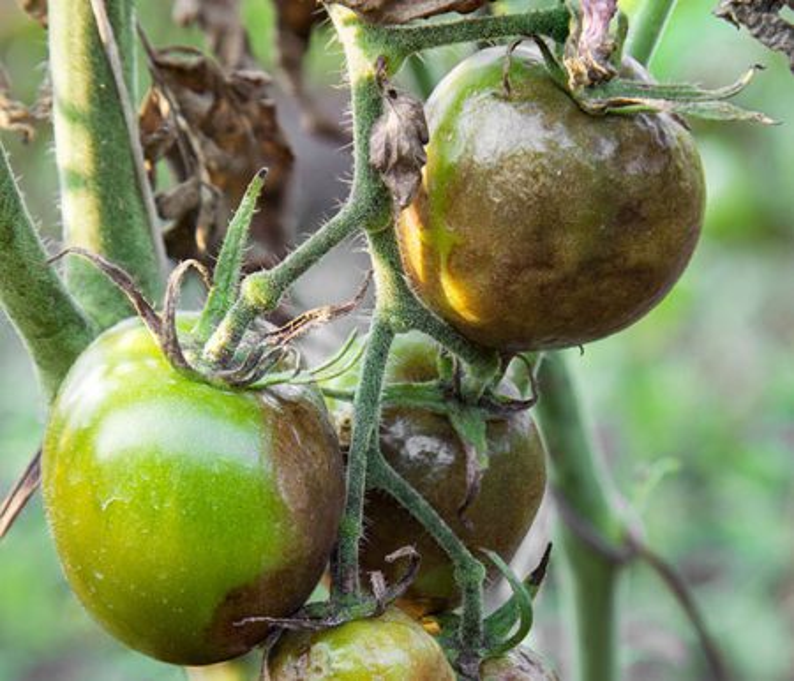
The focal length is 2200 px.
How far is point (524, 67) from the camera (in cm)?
38.4
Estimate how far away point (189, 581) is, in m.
0.369
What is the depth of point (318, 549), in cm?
38.0
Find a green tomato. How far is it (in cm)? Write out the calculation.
Pixel: (187, 500)
Edges: (78, 359), (276, 616)
Apparent size = √((276 − 78)² + (616 − 359)²) = 324 px
Physical size ≈ 5.5 cm
Distance = focal length × physical size / apparent size = 2200 × 5.5 / 324 = 37.3 cm
